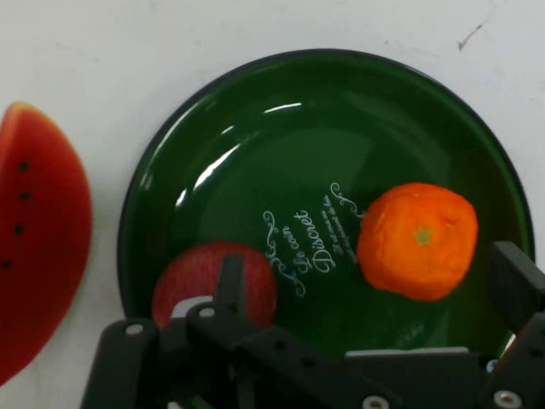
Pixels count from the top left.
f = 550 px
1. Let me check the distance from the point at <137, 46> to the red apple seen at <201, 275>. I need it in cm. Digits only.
17.6
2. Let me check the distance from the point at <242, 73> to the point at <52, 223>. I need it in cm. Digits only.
13.5
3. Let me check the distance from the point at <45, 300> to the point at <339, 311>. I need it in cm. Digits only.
16.3
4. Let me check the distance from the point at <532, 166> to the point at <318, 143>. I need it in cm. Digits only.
12.8
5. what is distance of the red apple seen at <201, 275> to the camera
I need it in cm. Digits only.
27.3
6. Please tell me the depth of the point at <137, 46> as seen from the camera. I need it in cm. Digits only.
36.6
